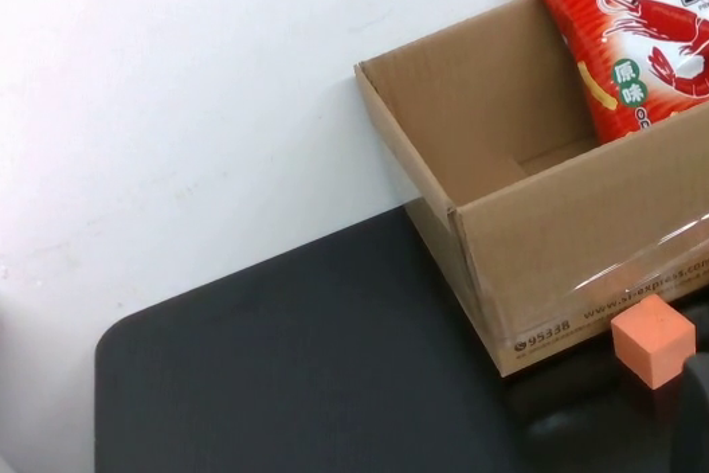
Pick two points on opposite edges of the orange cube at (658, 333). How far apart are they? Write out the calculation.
Actual size: about 4.7 cm
Edge pixels: (627, 365), (679, 313)
Size in pixels = sqrt((679 - 627)^2 + (365 - 313)^2) = 74 px
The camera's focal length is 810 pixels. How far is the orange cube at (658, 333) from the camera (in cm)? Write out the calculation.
Distance = focal length * actual size / size in pixels = 810 * 4.7 / 74 = 51.4 cm
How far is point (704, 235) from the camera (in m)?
0.524
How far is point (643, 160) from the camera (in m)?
0.468
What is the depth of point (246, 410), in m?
0.576
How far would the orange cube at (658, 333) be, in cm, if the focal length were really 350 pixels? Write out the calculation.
Distance = focal length * actual size / size in pixels = 350 * 4.7 / 74 = 22.2 cm
